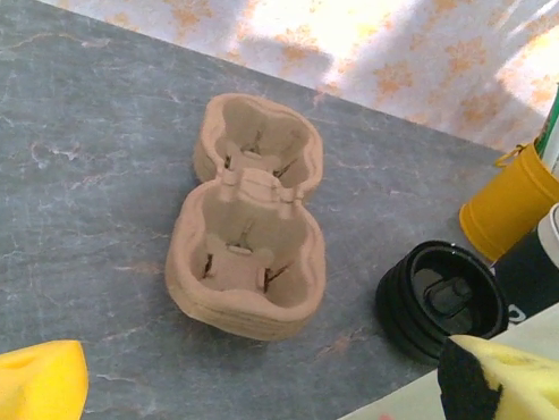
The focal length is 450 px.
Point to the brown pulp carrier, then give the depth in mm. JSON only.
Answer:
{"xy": [246, 246], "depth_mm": 348}

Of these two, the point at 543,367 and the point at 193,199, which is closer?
the point at 543,367

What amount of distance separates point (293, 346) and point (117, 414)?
0.135 meters

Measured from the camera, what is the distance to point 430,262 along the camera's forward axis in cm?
38.4

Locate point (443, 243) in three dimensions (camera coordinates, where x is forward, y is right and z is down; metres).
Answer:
(0.384, 0.138, 0.028)

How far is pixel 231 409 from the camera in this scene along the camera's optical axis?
300 millimetres

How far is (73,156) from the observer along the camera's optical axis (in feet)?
1.220

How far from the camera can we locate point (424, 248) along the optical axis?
0.373 m

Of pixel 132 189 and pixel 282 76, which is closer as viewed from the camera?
pixel 132 189

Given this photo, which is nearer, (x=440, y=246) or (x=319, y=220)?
(x=440, y=246)

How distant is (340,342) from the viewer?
0.365 m

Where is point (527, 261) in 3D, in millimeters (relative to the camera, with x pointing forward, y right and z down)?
(406, 219, 45)

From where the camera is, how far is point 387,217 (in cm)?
48.3

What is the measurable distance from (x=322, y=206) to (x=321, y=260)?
0.477 feet

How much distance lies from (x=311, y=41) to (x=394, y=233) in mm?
268

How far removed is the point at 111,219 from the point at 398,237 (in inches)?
11.17

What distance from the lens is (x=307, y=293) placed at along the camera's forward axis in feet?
0.976

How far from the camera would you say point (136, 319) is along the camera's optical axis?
311 millimetres
